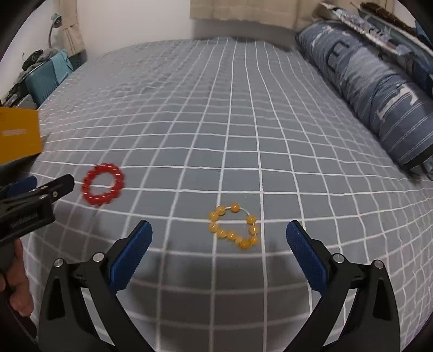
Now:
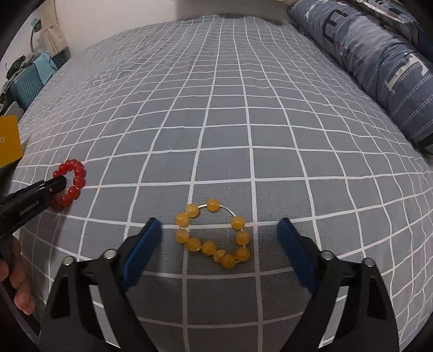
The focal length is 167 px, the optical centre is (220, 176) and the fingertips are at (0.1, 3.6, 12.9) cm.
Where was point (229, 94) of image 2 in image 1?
[243, 124]
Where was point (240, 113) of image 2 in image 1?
[252, 141]
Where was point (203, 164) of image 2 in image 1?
[227, 180]
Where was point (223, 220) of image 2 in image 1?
[241, 218]
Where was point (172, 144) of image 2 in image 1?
[201, 162]
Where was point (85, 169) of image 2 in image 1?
[123, 173]
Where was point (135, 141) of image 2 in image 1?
[170, 156]
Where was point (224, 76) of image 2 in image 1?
[238, 105]
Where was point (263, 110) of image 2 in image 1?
[269, 140]
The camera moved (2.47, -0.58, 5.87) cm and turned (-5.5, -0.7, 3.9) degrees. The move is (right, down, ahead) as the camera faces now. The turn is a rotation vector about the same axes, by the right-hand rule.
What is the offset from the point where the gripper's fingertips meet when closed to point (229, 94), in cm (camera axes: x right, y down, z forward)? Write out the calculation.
Match in image 1: (243, 124)
Lens distortion: small
Without the rotation = (243, 124) rotated by (5.5, 0.7, -3.9) degrees = (242, 104)
Parallax in x = 242 - 229 = 13 px
Pixels from centre = 242 - 220 = 22 px
Depth = (focal length * move right - pixels from centre * move ahead) / parallax = (167 * 2.47 - 22 * 5.87) / 13 = (412.49 - 129.14) / 13 = 283.35 / 13 = 21.8 cm
Right of the camera: about 1.3 cm
Down from the camera: about -11.6 cm
Offset = (right, down, depth) - fingertips = (1.3, -11.6, 21.8) - (0.1, 3.6, 12.9) = (1.2, -15.2, 8.9) cm
Would closing now pinch that exact spot? no
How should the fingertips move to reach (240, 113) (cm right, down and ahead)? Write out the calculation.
Match in image 1: (252, 141)
Lens distortion: small
Without the rotation = (252, 141) rotated by (5.5, 0.7, -3.9) degrees = (252, 122)
Parallax in x = 252 - 240 = 12 px
Pixels from centre = 252 - 220 = 32 px
Depth = (focal length * move right - pixels from centre * move ahead) / parallax = (167 * 2.47 - 32 * 5.87) / 12 = (412.49 - 187.84) / 12 = 224.65 / 12 = 18.7 cm
Right of the camera: about 2.3 cm
Down from the camera: about -7.4 cm
Offset = (right, down, depth) - fingertips = (2.3, -7.4, 18.7) - (0.1, 3.6, 12.9) = (2.2, -11.0, 5.8) cm
Would closing now pinch that exact spot? no
